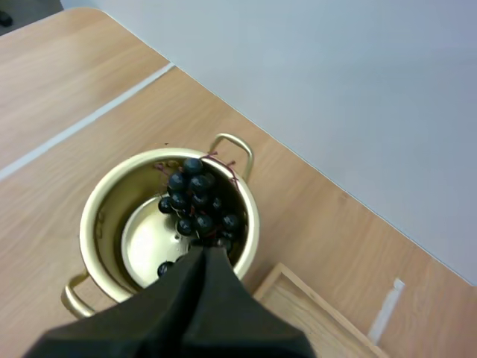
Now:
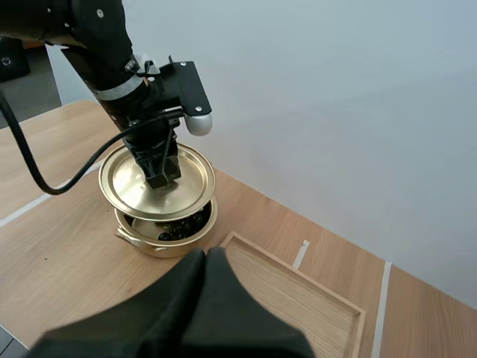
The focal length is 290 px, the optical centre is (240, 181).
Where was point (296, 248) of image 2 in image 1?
[381, 294]
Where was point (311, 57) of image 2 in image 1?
out of view
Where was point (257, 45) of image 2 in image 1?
out of view
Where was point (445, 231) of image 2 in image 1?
out of view
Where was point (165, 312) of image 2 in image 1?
on the gripper
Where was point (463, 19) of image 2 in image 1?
out of view
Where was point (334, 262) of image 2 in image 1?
[444, 327]
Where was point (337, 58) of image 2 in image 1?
out of view
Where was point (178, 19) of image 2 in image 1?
out of view
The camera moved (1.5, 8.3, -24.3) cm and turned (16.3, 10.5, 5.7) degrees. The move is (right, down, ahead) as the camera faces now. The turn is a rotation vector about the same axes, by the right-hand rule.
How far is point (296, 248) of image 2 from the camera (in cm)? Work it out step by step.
In image 1: (381, 294)
Lens distortion: small
Without the rotation = (381, 294) rotated by (-16.3, -10.5, -5.7) degrees = (351, 375)
Parallax in y = 375 − 248 = 127 px
Pixels from centre = 375 − 181 = 194 px
Depth = (focal length × move down − pixels from centre × move ahead) ÷ parallax = (290 × 8.3 − 194 × (-24.3)) ÷ 127 = (2407 − (-4714.2)) ÷ 127 = 7121.2 ÷ 127 = 56.1 cm
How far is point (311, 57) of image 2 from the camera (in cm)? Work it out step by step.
In image 1: out of view, so can't triangulate
Depth by eye ≈ 44.2 cm
